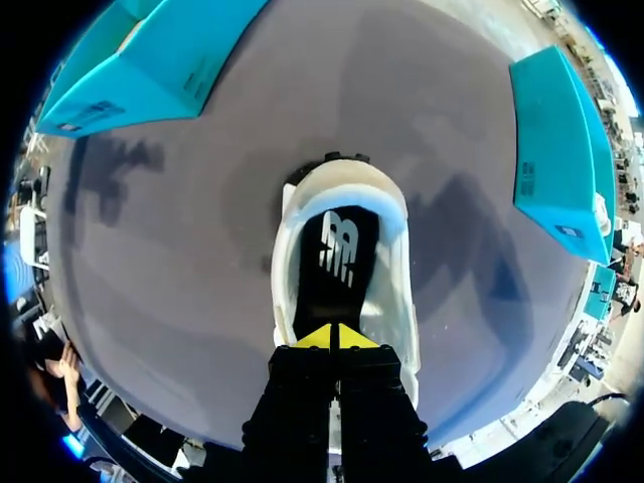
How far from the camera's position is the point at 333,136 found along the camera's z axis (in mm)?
183

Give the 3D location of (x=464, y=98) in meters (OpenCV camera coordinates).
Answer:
(0.167, -0.195, 0.186)

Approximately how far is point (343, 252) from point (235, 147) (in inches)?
5.70

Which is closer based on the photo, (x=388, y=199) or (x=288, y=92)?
(x=388, y=199)

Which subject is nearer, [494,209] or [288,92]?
[288,92]

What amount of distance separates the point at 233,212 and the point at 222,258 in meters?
0.048

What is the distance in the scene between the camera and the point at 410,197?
204 millimetres

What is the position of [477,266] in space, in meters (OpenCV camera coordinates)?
(0.184, 0.024, 0.231)

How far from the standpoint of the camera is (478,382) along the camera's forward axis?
29.5 cm

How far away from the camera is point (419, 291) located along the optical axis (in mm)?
226

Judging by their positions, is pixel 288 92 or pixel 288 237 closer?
pixel 288 237

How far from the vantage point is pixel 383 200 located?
83 millimetres

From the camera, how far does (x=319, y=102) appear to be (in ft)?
0.571

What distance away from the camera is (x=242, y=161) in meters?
0.177

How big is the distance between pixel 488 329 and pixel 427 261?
193 mm

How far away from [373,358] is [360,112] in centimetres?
20.9

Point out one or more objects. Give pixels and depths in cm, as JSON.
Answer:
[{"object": "black insole", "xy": [338, 263], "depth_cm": 16.5}, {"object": "shoe", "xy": [396, 273], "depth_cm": 12.6}]

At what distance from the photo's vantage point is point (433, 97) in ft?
0.602
